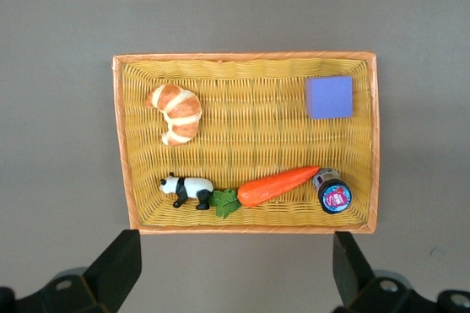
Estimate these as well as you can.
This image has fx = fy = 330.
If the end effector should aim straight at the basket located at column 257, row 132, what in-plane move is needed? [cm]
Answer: right 1.0 cm, up 1.8 cm
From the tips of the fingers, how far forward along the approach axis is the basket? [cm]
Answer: 40.0 cm
